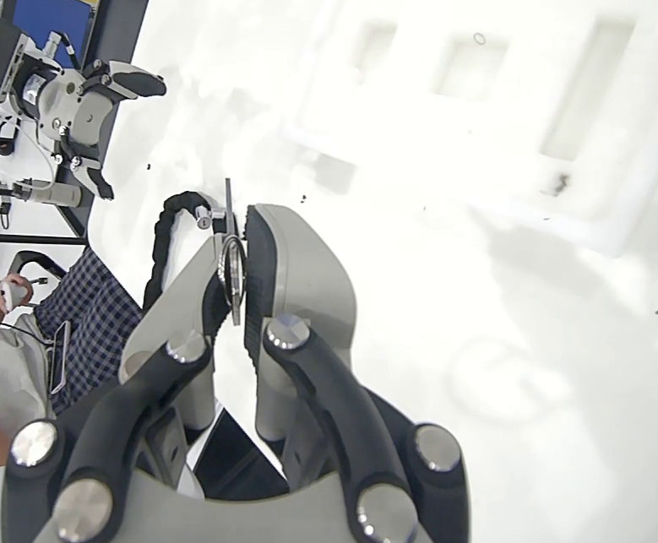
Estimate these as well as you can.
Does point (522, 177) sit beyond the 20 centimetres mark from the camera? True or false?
True.
